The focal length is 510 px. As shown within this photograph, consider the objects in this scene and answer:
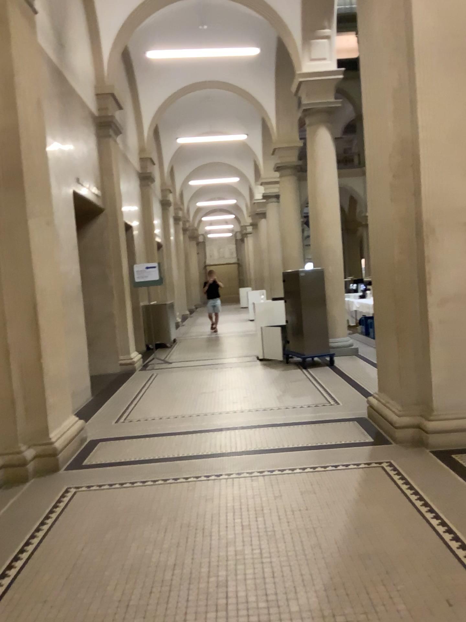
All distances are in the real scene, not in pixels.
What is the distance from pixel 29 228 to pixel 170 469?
2.23 meters

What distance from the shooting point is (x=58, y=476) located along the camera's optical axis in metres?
3.94

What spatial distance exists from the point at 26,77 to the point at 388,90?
9.83 ft

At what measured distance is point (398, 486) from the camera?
10.8 ft

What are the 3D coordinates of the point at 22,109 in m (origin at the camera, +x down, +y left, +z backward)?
(-1.63, 1.73, -4.20)

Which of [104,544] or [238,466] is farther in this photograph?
[238,466]

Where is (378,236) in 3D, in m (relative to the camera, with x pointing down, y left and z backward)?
(-0.62, -1.22, -4.32)

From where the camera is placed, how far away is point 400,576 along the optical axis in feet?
7.71

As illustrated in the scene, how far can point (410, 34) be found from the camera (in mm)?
3973

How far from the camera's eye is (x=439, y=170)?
3.86m

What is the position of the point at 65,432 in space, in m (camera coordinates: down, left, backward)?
(1.08, 1.47, -4.48)

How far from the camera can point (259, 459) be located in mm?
3967

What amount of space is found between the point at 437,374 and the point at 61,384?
315 cm

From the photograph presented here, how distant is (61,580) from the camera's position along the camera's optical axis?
8.25ft

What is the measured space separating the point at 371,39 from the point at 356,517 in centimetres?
359

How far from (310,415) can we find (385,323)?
117 centimetres

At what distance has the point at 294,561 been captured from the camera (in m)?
2.54

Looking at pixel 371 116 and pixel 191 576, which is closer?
pixel 191 576

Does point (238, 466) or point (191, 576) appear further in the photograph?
point (238, 466)

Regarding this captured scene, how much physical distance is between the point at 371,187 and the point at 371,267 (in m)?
0.69

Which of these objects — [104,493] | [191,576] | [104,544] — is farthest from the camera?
[104,493]

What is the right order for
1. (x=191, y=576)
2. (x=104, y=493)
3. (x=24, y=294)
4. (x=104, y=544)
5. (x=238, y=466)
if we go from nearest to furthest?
(x=191, y=576)
(x=104, y=544)
(x=104, y=493)
(x=238, y=466)
(x=24, y=294)

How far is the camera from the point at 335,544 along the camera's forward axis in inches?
105
